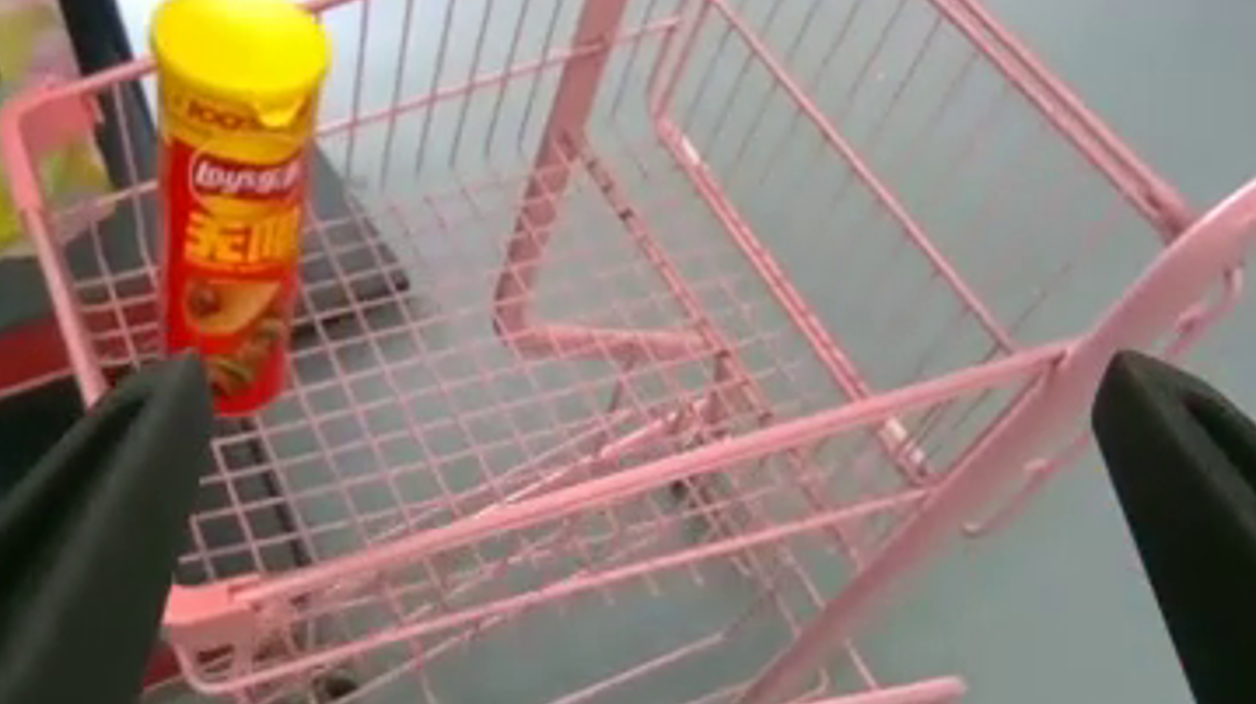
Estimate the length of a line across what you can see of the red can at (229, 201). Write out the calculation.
Actual span ≈ 6.0 cm
Opposite edges: (162, 201), (306, 201)
Span in the image = 306 - 162 = 144 px
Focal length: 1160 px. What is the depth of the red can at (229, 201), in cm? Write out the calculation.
Distance = focal length × actual span / span in the image = 1160 × 6.0 / 144 = 48.3 cm
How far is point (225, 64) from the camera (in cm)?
44.6
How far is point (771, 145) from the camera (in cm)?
163.2
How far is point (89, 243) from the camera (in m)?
0.794
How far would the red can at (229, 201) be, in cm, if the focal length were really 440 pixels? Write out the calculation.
Distance = focal length × actual span / span in the image = 440 × 6.0 / 144 = 18.3 cm
